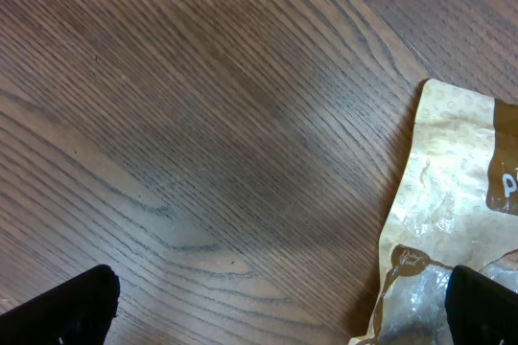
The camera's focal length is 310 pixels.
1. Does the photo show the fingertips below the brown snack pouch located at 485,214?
Yes.
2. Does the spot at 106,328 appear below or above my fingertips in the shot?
The spot at 106,328 appears below the fingertips in the shot.
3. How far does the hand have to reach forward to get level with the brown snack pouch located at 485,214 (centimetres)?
Roughly 9.5 cm ahead of the tips.
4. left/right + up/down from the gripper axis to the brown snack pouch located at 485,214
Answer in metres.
It's 0.133 m to the right and 0.038 m down in the gripper's frame.
